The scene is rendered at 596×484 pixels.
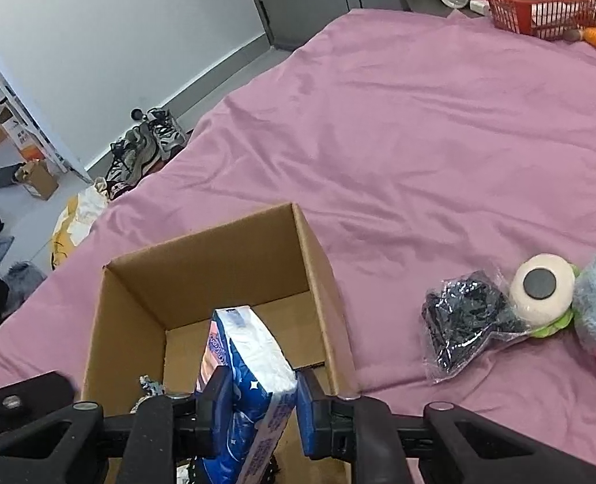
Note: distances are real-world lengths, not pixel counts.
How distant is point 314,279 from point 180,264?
0.115m

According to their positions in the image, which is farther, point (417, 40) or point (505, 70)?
point (417, 40)

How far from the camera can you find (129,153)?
1.229m

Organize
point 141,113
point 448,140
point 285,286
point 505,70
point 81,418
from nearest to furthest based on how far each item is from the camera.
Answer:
point 81,418, point 285,286, point 448,140, point 505,70, point 141,113

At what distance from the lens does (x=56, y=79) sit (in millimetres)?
1084

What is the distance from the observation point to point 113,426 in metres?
0.083

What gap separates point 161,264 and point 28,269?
3.652 feet

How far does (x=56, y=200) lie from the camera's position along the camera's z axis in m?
1.333

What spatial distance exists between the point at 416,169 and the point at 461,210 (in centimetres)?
6.8

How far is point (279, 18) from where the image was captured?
147.8 cm

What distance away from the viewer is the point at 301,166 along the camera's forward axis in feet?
1.395

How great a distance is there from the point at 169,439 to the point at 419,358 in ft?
0.754

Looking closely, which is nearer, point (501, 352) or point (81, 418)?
point (81, 418)

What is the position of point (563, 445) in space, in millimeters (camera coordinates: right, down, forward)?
(166, 119, 204)

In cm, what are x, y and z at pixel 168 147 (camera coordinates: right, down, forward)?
(-38.0, -28.7, 121.8)

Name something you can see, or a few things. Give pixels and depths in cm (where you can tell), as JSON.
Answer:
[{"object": "open cardboard box", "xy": [317, 262]}, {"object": "red basket", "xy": [542, 3], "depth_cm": 44.1}, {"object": "white-and-green eyeball plush", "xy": [542, 288], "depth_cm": 24.4}, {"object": "clear bag", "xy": [464, 323]}]

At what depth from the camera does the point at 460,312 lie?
259mm

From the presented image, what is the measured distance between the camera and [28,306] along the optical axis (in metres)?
0.415
